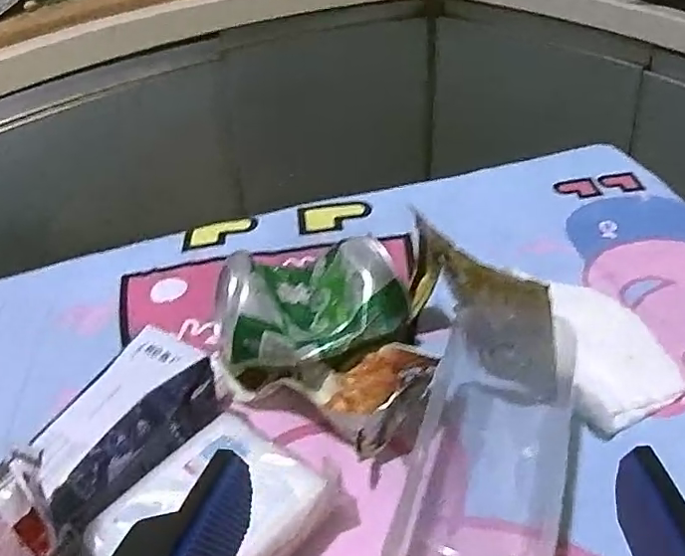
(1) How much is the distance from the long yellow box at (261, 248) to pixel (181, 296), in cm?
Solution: long yellow box not visible
(2) Which is at less depth: pixel (500, 9) or the dark box?
Solution: dark box
